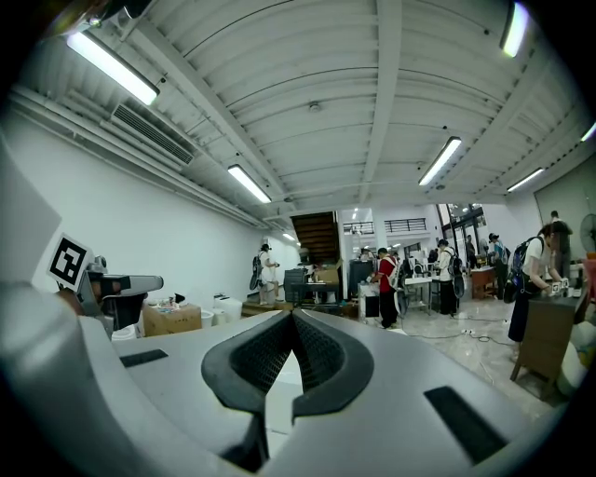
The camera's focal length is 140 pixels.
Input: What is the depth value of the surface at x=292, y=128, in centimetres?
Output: 147.2 centimetres
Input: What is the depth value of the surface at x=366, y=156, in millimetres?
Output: 1917 millimetres
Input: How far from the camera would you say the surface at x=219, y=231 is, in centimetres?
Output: 305.8 centimetres
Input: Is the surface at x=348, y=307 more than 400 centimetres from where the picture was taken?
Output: No
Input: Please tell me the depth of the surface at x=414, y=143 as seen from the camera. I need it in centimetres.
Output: 144.7 centimetres
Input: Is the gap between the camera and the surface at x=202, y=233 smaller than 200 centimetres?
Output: No
